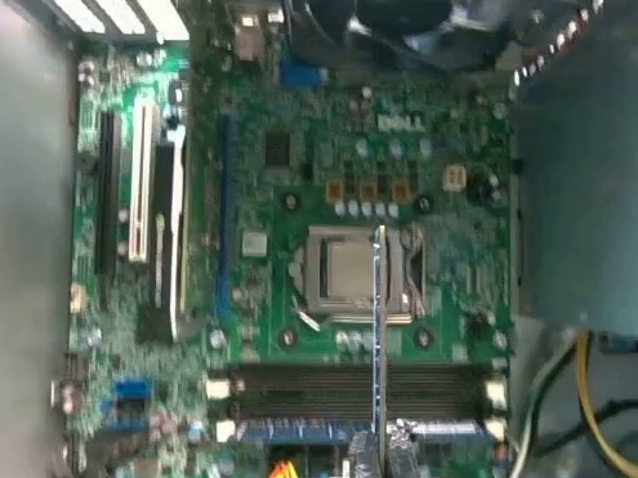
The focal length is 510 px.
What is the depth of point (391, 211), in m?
0.281
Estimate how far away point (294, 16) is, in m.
0.202
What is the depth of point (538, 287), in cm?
27.4
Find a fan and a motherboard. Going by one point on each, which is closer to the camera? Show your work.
Fan: pixel (386, 8), depth ≈ 18.9 cm
Motherboard: pixel (242, 169), depth ≈ 28.6 cm
Compare the depths: 18.9 < 28.6
Closer to the camera: fan
